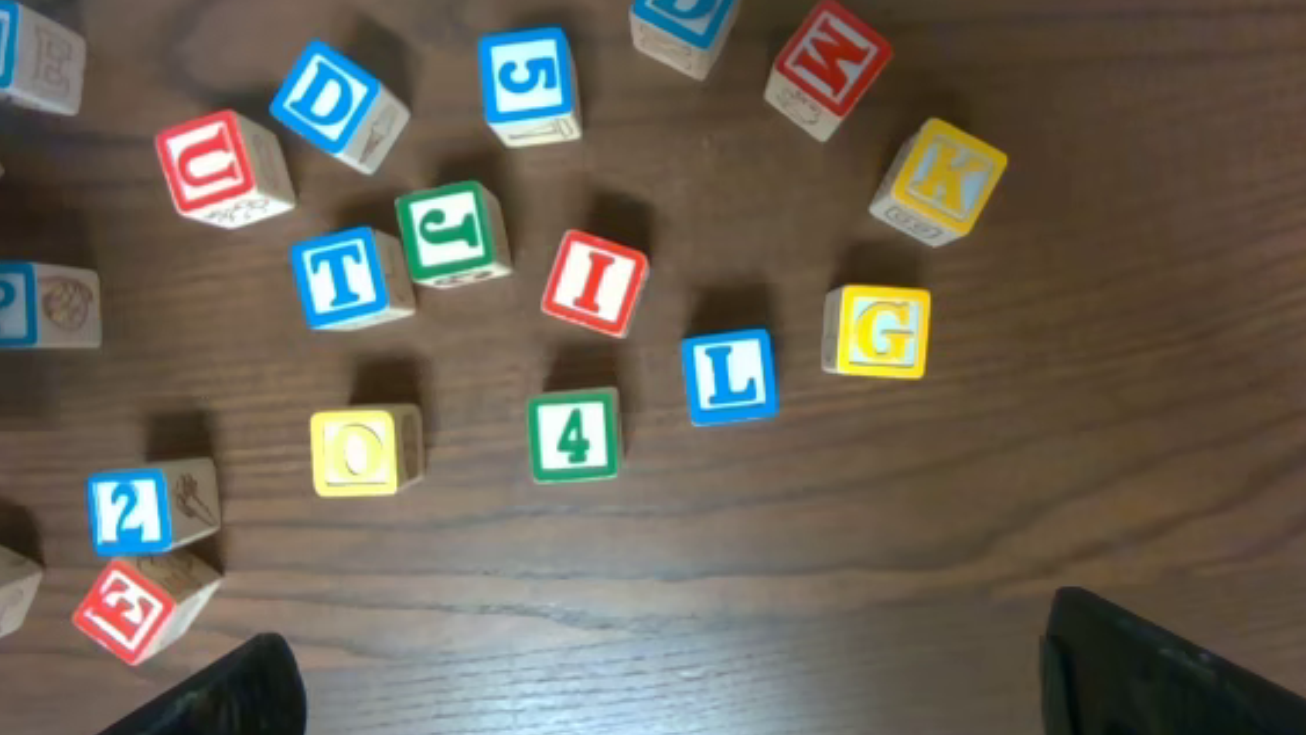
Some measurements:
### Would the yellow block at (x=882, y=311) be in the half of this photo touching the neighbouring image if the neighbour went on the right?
Yes.

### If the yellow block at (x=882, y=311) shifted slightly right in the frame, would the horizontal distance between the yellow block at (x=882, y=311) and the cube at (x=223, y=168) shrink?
No.

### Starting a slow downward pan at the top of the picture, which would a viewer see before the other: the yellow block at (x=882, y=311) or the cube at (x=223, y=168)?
The cube.

